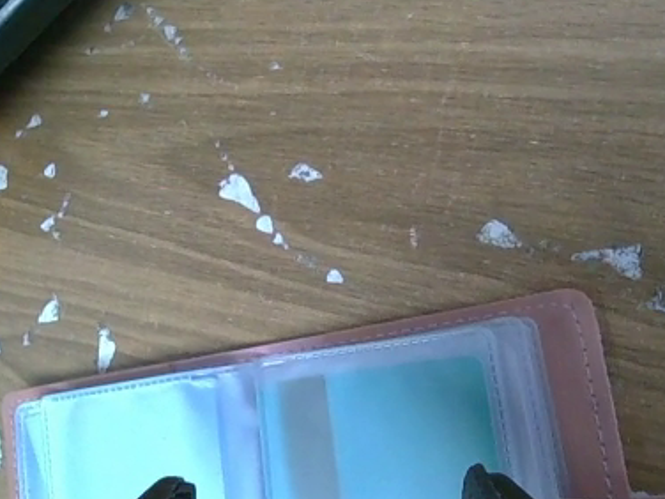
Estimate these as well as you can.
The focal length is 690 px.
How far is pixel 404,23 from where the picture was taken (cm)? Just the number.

16.2

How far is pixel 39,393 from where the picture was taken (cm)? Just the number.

18.6

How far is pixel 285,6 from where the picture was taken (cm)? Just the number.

17.7

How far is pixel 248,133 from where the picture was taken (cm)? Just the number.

17.7

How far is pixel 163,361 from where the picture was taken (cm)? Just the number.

17.9

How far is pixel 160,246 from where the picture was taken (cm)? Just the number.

18.4

